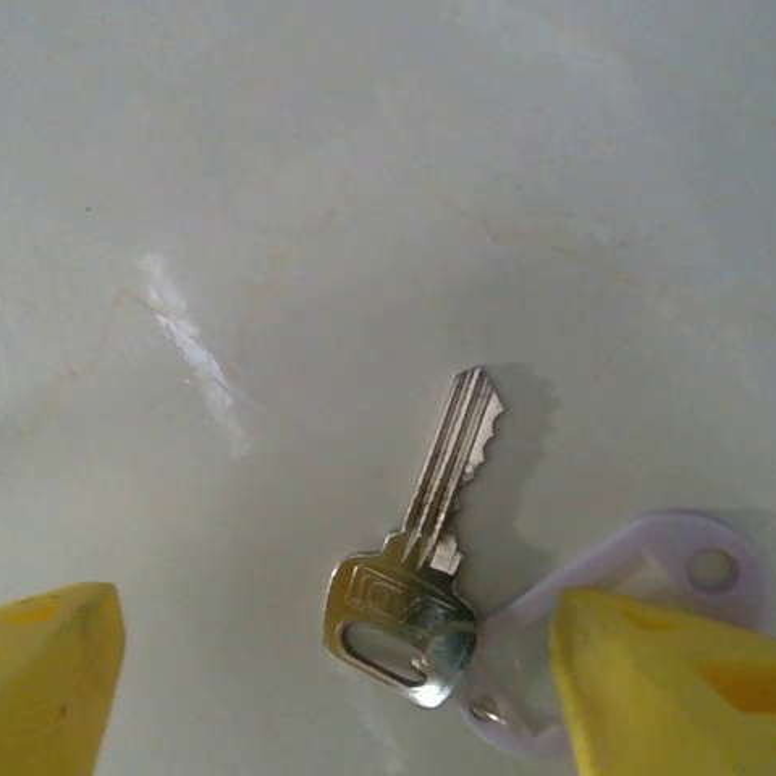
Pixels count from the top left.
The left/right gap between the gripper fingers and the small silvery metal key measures 1 cm right.
